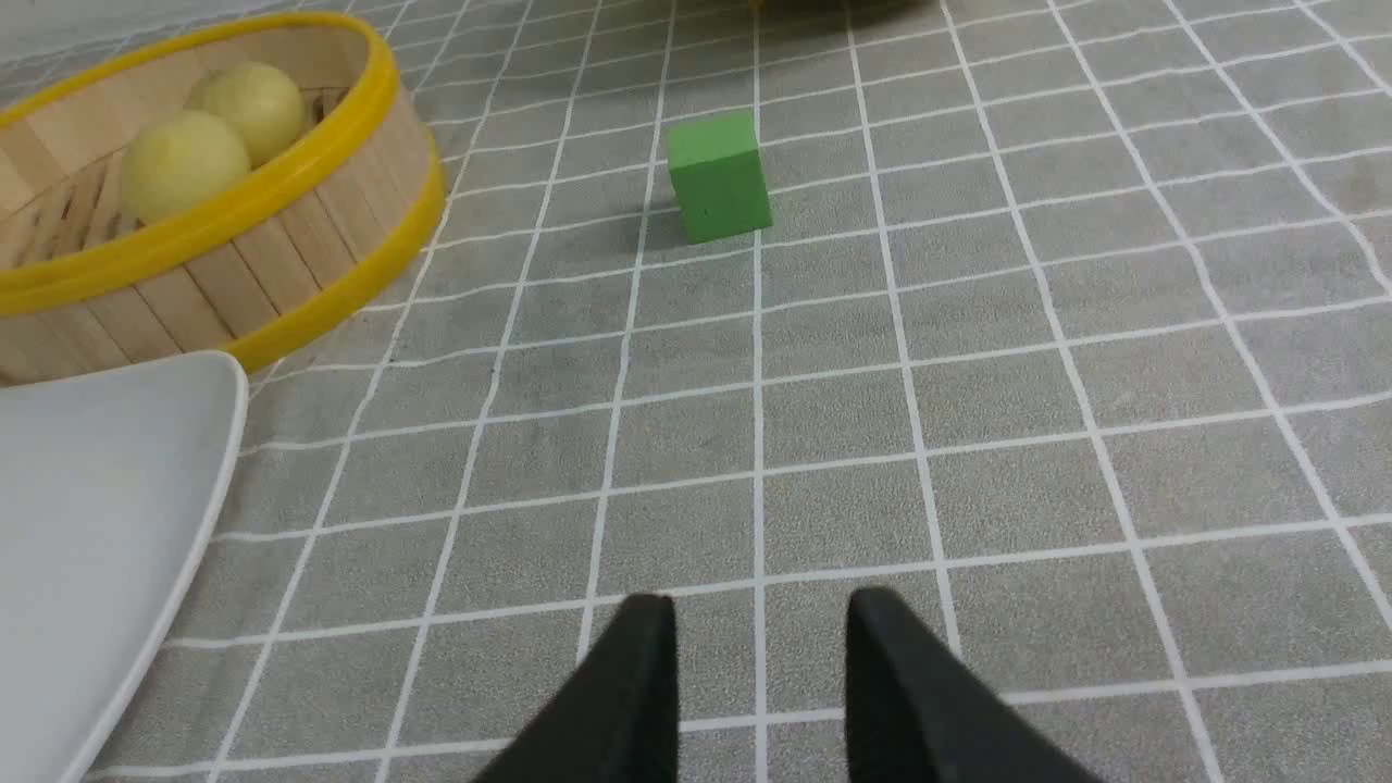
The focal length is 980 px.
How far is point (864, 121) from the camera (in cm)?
44.2
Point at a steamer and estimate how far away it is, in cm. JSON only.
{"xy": [326, 207], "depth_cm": 39.0}
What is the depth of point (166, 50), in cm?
51.7
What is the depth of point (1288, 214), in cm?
33.6
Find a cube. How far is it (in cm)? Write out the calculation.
Location: (718, 173)
Opposite edges: (706, 119), (730, 238)
Apparent size = √((730 − 706)² + (238 − 119)²) = 121 px
Actual size ≈ 4.7 cm
Depth = focal length × actual size ÷ apparent size = 980 × 4.7 ÷ 121 = 38.1 cm
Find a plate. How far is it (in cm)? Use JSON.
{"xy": [99, 510], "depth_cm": 34.0}
